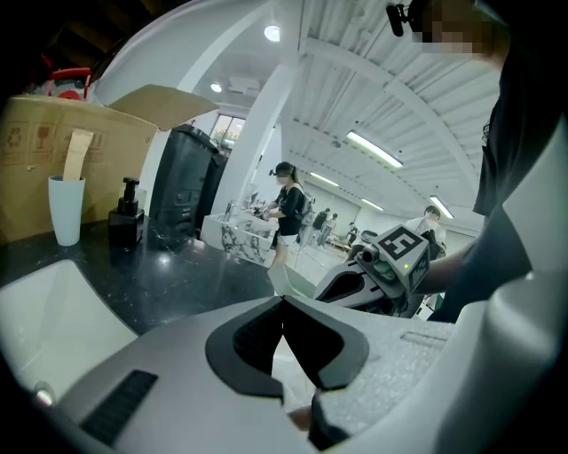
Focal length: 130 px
How much more depth does the spot at pixel (310, 252) have than the spot at pixel (311, 127) (feet)? Roughly is fine.
4
How much more depth does the spot at pixel (203, 142) have than the spot at pixel (391, 294) (feet)? Roughly is fine.
2
the depth at the spot at pixel (369, 182) (feet)? Roughly is fine.
12
What's the 3D distance the spot at pixel (310, 252) to the spot at pixel (369, 182) (feet)? Roughly is fine.
9
what is distance of the spot at pixel (387, 214) to the camera
[feet] Roughly is fine.
13
Estimate the real-world distance between the spot at pixel (203, 142) and the spot at pixel (240, 287). [feet] Roughly is fine.
3
